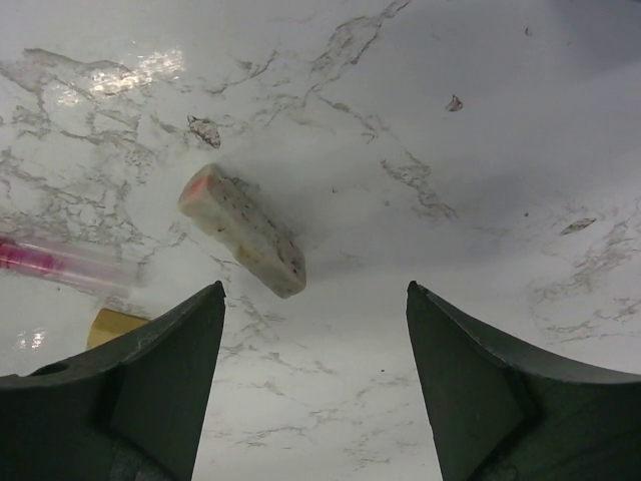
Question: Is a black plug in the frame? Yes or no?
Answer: no

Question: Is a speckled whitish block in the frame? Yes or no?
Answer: yes

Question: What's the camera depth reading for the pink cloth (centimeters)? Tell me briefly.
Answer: I'd need a view that shows the pink cloth, and this one doesn't.

